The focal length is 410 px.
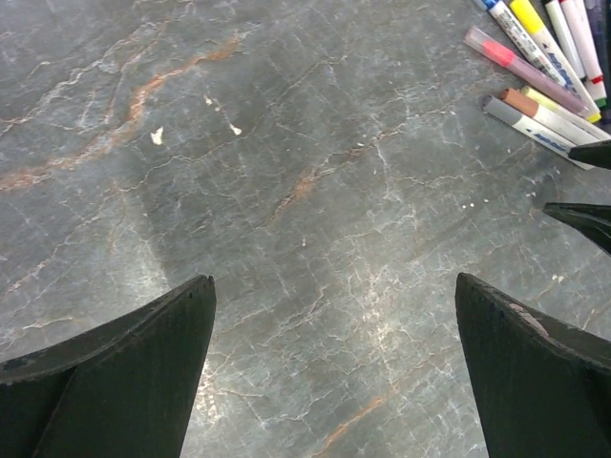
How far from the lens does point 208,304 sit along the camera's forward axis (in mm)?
144

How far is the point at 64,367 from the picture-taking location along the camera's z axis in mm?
75

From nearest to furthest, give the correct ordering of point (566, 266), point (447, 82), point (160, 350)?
point (160, 350)
point (447, 82)
point (566, 266)

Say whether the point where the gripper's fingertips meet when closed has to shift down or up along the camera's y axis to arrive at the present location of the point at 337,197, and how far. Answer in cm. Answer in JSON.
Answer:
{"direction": "up", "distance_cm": 4.1}

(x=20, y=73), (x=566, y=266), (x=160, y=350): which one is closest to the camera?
(x=160, y=350)

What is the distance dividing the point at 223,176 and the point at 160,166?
3.8 cm

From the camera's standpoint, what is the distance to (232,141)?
0.27 meters

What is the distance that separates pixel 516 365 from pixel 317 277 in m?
0.20

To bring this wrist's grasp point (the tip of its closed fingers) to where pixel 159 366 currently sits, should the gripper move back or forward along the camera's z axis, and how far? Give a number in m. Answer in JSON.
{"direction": "back", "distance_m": 0.043}

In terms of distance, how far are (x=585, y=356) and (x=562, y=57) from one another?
0.33m

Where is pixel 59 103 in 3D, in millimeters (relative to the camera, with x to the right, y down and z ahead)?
(-141, -72, 248)

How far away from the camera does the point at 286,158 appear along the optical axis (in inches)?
10.97

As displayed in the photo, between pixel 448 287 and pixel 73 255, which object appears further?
pixel 448 287

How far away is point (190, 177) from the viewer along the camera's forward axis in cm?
26.6

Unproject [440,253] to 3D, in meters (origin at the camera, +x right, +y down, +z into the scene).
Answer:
(0.103, 0.019, 0.308)

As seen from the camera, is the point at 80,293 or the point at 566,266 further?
the point at 566,266

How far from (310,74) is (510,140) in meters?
0.17

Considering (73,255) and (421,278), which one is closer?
(73,255)

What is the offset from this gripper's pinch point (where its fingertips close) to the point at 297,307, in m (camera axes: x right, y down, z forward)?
(-0.015, 0.035, 0.136)

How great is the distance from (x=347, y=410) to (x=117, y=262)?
0.19m

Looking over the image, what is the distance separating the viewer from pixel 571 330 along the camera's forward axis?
3.48 inches

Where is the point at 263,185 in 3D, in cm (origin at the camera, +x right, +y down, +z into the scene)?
(-2.8, -2.9, 27.6)

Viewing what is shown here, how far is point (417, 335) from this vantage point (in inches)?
12.09

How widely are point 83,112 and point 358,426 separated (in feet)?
0.91

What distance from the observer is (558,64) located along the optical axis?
314 mm

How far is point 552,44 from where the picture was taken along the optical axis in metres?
0.31

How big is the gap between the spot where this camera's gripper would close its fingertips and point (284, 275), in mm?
136
